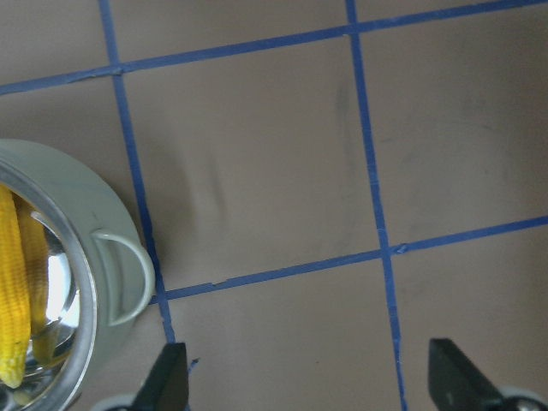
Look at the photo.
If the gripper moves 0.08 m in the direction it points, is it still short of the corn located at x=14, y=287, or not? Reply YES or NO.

YES

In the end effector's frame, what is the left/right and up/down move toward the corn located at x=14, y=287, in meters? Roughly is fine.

Shift 0.24 m to the left and 0.03 m down.

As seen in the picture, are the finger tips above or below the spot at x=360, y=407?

In the picture, the finger tips are above the spot at x=360, y=407.

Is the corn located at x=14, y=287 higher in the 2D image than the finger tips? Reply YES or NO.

YES.

